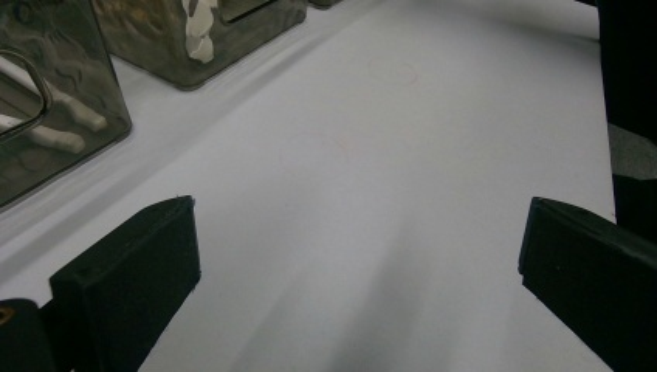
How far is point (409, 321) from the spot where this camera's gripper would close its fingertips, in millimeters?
62

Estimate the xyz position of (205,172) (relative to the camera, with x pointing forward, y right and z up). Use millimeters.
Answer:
(175, -64, 7)

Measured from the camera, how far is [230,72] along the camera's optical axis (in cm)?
23.4

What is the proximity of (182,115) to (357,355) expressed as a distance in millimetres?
162

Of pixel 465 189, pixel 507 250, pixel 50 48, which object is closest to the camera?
pixel 50 48

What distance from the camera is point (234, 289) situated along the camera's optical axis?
0.456 ft

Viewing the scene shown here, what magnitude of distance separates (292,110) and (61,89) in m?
0.118

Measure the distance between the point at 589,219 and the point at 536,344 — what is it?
0.322 feet

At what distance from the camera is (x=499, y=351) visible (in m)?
0.139

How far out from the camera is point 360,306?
0.143 meters

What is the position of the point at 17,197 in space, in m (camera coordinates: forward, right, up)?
(0.149, -0.139, -0.005)

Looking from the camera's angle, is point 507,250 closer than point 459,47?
Yes

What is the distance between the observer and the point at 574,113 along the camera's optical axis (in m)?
0.269

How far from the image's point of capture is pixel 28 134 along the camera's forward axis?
0.458 feet

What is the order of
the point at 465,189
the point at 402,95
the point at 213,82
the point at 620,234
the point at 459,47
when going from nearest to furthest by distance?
1. the point at 620,234
2. the point at 465,189
3. the point at 213,82
4. the point at 402,95
5. the point at 459,47

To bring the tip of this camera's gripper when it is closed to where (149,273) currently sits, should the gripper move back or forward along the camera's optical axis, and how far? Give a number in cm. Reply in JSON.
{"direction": "back", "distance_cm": 4.8}

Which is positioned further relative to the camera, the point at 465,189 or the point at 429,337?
the point at 465,189

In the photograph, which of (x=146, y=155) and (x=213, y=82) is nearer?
(x=146, y=155)

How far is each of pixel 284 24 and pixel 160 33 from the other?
0.112 metres

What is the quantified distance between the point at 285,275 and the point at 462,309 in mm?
80

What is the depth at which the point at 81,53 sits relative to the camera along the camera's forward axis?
14.2 cm

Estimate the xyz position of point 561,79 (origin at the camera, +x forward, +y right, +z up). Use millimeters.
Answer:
(304, 212, 97)

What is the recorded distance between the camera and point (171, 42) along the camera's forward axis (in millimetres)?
190

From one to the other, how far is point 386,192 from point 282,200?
57 millimetres

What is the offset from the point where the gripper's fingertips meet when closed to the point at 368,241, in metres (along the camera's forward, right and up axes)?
(0.050, 0.009, -0.019)

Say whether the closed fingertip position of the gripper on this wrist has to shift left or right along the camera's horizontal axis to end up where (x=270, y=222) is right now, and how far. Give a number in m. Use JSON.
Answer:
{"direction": "left", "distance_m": 0.038}

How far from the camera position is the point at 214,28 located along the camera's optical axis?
0.672 ft
